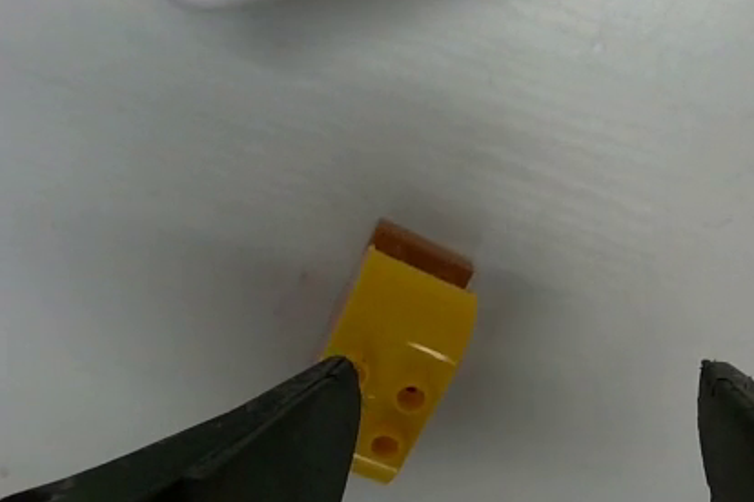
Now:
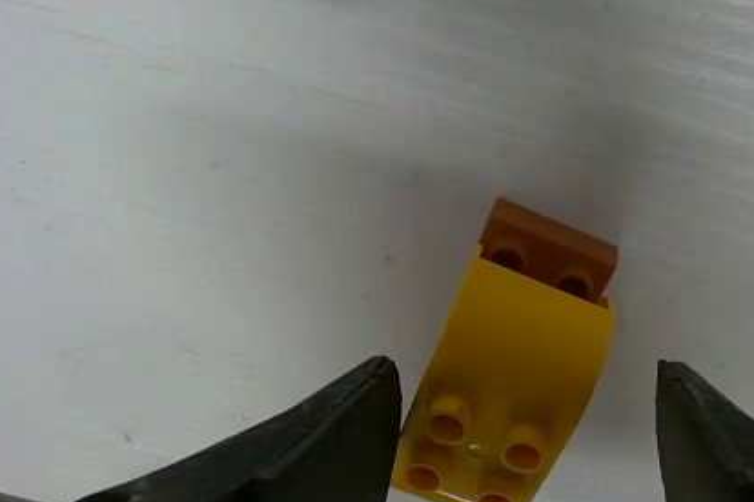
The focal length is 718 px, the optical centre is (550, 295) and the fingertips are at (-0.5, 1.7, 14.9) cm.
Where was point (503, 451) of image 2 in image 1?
[395, 394]
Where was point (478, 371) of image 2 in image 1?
[376, 333]
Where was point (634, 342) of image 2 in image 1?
[485, 340]
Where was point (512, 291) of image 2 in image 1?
[401, 275]
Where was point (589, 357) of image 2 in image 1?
[460, 328]
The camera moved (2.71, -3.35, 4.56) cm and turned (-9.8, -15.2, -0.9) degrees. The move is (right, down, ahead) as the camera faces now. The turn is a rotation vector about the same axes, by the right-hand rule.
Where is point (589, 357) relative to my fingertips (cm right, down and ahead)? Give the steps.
Same point in image 1: (460, 328)
Lens distortion: small
With the camera's turn undone = (460, 328) rotated by (9.8, 15.2, 0.9) degrees = (653, 204)
Shift in y = 204 - 357 = -153 px
Pixels from centre = 204 - 295 = -91 px
Depth = (focal length * move down - pixels from centre * move ahead) / shift = (718 * (-3.35) - (-91) * 4.56) / (-153) = (-2405.3 - (-414.96)) / (-153) = -1990.34 / (-153) = 13.0 cm
Right of the camera = (x - centre x) * depth / focal length = (589 - 550) * 13.0 / 718 = 0.7 cm
Down from the camera = (y - centre y) * depth / focal length = (357 - 295) * 13.0 / 718 = 1.1 cm
Offset = (right, down, depth) - fingertips = (0.7, 1.1, 13.0) - (-0.5, 1.7, 14.9) = (1.2, -0.6, -1.9) cm
Between the fingers? maybe
